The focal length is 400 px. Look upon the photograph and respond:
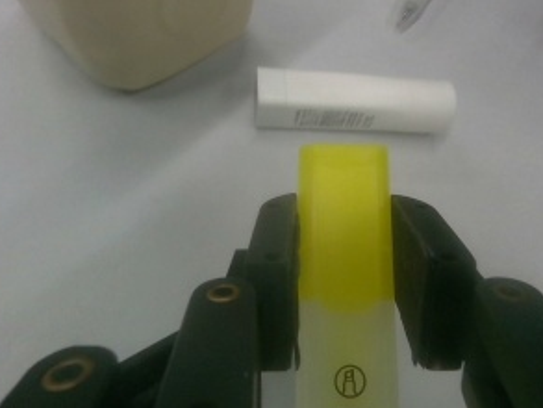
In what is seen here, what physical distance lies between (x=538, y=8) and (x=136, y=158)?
26.9 centimetres

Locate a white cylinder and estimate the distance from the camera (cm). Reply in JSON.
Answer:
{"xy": [354, 106], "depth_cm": 17.0}

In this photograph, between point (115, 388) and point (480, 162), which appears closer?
point (115, 388)

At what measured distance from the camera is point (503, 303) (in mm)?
62

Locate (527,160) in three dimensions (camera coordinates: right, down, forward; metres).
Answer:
(0.132, -0.023, 0.196)

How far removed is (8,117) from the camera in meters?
0.17

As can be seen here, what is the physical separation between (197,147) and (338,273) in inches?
4.29

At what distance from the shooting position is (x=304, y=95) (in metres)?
0.17

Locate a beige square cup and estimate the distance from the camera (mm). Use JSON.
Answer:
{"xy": [130, 23], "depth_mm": 140}

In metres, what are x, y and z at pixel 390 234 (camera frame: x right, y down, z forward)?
(0.026, 0.007, 0.086)

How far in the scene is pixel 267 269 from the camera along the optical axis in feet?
0.23

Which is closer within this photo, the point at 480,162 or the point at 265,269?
the point at 265,269

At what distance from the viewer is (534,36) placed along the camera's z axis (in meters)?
0.24

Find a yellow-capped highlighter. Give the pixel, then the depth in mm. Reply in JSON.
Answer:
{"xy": [343, 232], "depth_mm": 83}

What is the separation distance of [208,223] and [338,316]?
91 millimetres

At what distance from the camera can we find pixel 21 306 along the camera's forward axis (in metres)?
0.14

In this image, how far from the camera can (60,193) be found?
15.8cm

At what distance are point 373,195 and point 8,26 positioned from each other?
0.604ft

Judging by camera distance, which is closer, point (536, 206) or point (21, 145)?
point (21, 145)

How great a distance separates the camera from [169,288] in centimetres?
14.9
